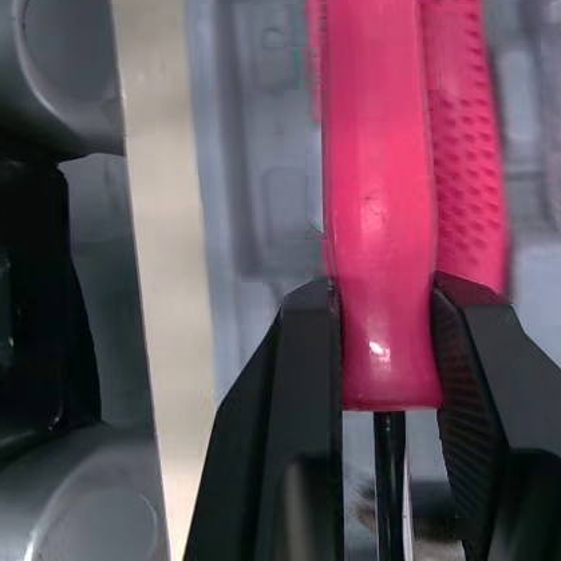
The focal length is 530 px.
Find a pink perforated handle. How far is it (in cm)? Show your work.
Location: (378, 176)
Edges: (324, 190), (432, 186)
Span in the image = √((432 − 324)² + (190 − 186)²) = 108 px
Actual span ≈ 1.9 cm
Distance = focal length × actual span ÷ span in the image = 530 × 1.9 ÷ 108 = 9.3 cm
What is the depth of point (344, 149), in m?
0.092
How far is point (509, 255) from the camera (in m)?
0.143
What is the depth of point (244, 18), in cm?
15.7
